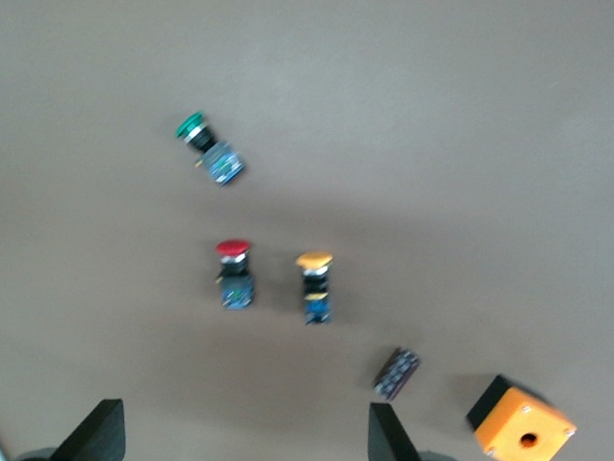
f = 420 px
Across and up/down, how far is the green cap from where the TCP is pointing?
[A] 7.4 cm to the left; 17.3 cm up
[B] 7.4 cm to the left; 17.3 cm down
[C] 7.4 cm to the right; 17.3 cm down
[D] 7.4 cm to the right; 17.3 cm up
[A]

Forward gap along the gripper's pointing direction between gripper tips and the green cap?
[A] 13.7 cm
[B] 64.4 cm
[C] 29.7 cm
[C]

